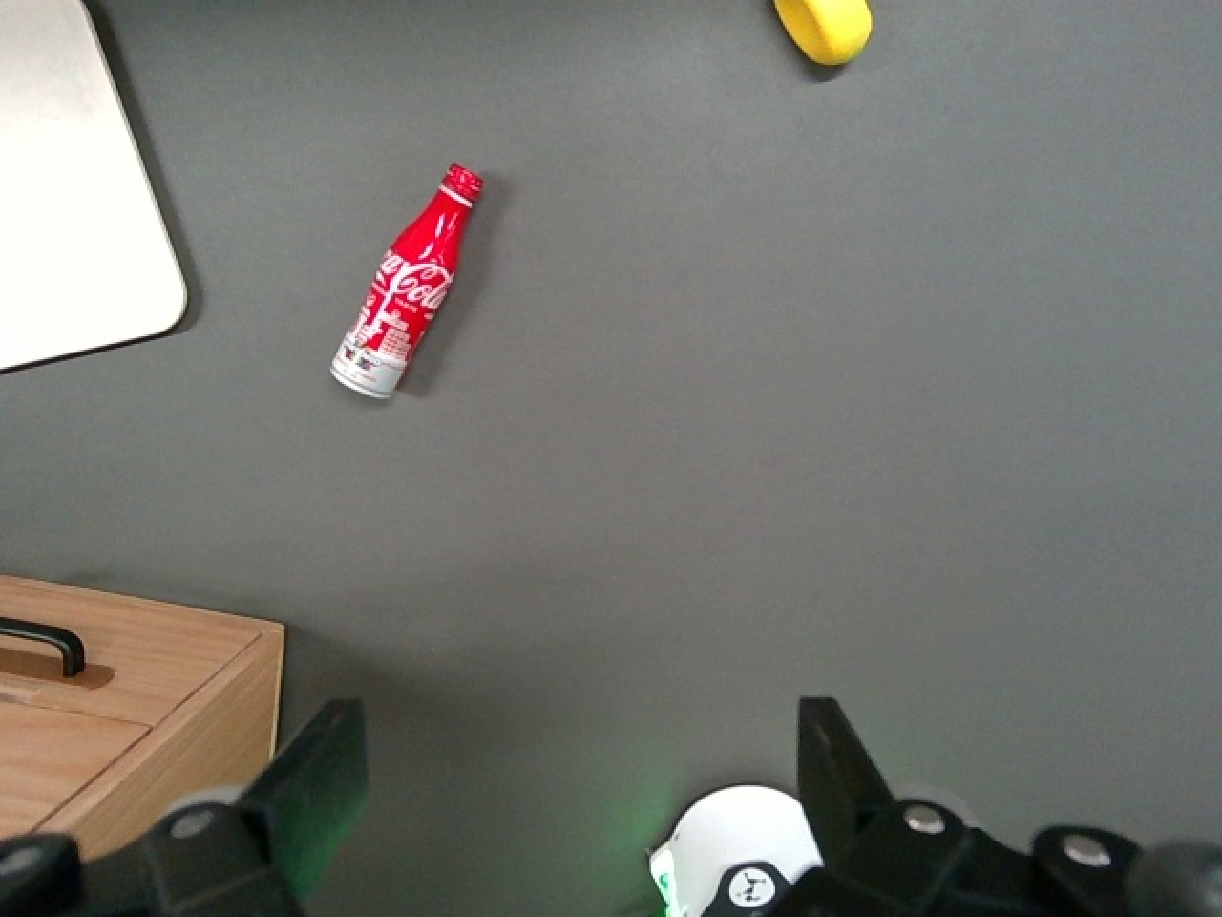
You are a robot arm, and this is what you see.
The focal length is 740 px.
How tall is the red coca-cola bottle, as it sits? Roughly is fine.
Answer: Its top is 51 mm up.
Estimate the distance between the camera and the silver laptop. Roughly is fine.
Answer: Maybe 593 mm.
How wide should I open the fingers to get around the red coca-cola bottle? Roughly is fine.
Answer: Something like 52 mm.
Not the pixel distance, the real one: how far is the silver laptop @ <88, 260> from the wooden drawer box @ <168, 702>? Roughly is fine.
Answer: The distance is about 360 mm.
